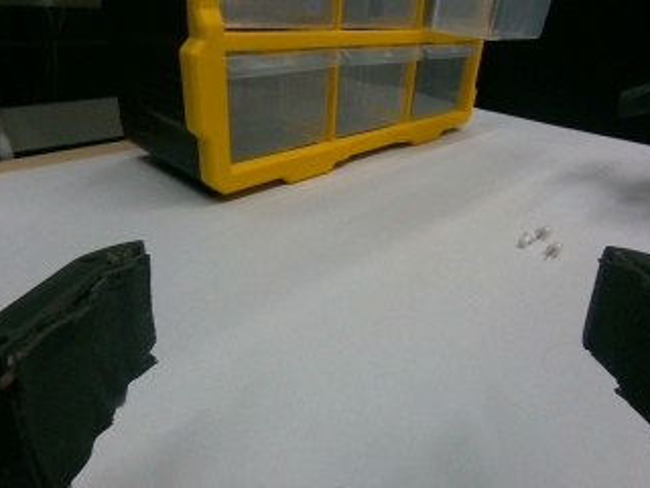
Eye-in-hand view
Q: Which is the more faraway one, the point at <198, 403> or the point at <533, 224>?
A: The point at <533, 224>.
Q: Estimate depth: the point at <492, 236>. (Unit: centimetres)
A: 31.8 cm.
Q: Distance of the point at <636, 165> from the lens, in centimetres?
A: 48.0 cm.
